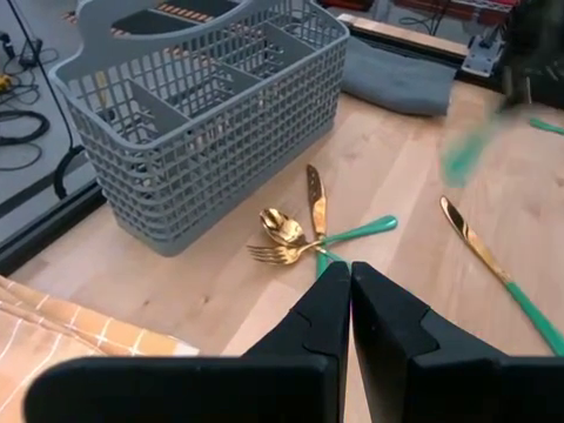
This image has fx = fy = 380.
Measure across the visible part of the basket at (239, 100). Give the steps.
Real size ≈ 23.2 cm
Opposite edges: (199, 26), (199, 235)
Size in pixels = 235 − 26 = 209 px
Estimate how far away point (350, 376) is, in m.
0.30
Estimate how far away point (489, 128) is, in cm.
58.0
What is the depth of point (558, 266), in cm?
40.2
